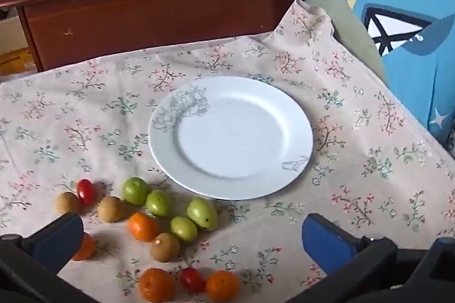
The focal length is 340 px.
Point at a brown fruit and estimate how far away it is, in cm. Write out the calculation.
Position in the image: (165, 246)
Edge pixels: (151, 245), (179, 249)
Apparent size = √((179 - 151)² + (249 - 245)²) = 28 px
Physical size ≈ 2.7 cm
Depth = focal length · physical size / apparent size = 340 · 2.7 / 28 = 32.8 cm
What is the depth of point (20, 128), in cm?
44.9
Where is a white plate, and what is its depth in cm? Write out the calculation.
Position in the image: (228, 137)
Edge pixels: (148, 138), (312, 138)
Apparent size = 312 - 148 = 164 px
Physical size ≈ 20.5 cm
Depth = focal length · physical size / apparent size = 340 · 20.5 / 164 = 42.5 cm
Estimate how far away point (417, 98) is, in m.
0.310
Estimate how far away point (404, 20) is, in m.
0.305
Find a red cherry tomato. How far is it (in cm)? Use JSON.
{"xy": [190, 278], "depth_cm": 29.4}
